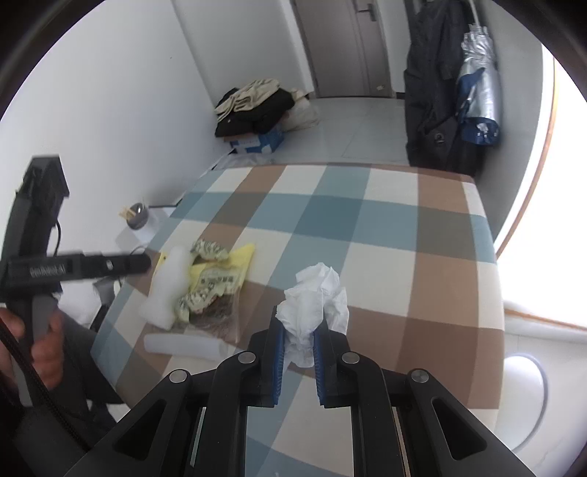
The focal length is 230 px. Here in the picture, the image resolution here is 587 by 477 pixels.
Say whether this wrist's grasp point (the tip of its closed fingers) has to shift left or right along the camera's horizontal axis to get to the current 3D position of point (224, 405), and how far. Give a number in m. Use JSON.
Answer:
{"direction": "left", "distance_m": 0.022}

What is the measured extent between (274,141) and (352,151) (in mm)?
523

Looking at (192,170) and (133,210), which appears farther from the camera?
(192,170)

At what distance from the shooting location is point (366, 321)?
0.165 m

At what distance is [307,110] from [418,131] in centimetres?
132.5

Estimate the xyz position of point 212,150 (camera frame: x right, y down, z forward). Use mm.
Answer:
(-535, -654, 1229)

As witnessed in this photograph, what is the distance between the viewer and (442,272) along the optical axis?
0.170 metres

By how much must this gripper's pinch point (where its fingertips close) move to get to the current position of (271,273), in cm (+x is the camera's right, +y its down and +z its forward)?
(-2.7, -2.0, 8.8)

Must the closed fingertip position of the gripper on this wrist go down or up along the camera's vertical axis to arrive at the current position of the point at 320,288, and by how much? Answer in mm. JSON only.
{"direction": "up", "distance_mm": 20}

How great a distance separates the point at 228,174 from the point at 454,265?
36.1cm

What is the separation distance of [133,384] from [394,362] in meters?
0.257

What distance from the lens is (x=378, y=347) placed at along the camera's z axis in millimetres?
150

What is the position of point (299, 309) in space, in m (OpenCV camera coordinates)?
(0.001, 0.025, 0.103)

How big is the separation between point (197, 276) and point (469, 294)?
264 millimetres

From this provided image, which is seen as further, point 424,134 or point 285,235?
point 424,134

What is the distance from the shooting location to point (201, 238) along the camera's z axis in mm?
276

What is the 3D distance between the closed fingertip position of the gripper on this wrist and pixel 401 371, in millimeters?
86

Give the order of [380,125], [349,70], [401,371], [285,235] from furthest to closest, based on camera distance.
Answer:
[349,70], [380,125], [285,235], [401,371]

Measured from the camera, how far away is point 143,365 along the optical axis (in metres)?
0.181

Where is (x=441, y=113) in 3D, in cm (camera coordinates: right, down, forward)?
(25.9, -25.7, 29.0)

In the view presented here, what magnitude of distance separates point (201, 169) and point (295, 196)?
46.52 inches

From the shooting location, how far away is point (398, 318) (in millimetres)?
159

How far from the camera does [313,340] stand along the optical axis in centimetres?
9.8

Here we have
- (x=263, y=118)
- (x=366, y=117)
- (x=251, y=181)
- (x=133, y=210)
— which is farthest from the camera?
(x=366, y=117)

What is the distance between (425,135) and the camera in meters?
0.330

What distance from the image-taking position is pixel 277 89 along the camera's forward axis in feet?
3.660

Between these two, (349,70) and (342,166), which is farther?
(349,70)
